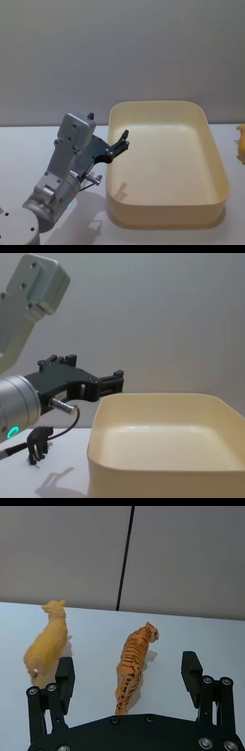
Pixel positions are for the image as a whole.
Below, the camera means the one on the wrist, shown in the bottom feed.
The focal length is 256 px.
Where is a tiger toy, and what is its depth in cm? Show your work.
Pixel: (135, 662)
Endpoints: (119, 663), (142, 672)
Apparent span = sqrt((142 - 119)**2 + (672 - 663)**2) = 25 px
True span ~ 2.4 cm
Depth = focal length * true span / apparent span = 256 * 2.4 / 25 = 24.6 cm
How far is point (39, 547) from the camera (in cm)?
33.2
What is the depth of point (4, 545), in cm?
33.0
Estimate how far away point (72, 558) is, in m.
0.343
